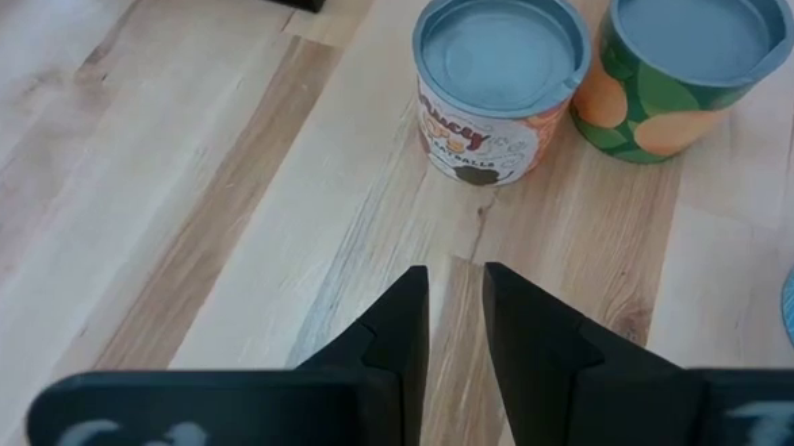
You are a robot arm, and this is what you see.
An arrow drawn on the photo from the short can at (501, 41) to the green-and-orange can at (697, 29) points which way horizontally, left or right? right
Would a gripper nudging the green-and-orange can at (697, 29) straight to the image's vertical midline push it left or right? left
